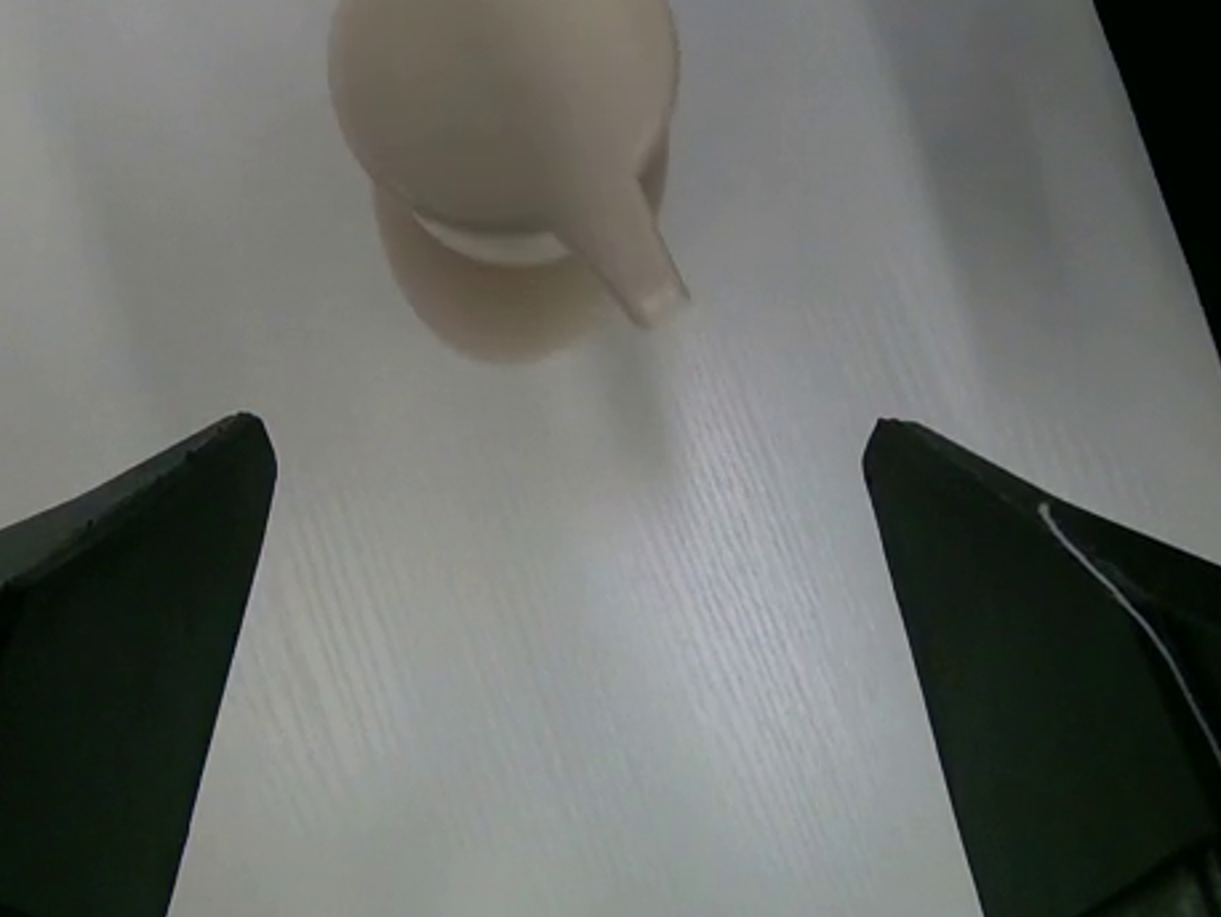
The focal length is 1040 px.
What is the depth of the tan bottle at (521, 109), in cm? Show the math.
Actual size ≈ 4.6 cm
Edge pixels: (339, 117), (672, 103)
Apparent size = √((672 - 339)² + (117 - 103)²) = 333 px
Distance = focal length × actual size / apparent size = 1040 × 4.6 / 333 = 14.4 cm
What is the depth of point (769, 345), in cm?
32.5
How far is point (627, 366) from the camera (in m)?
0.324
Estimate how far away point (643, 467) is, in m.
0.323
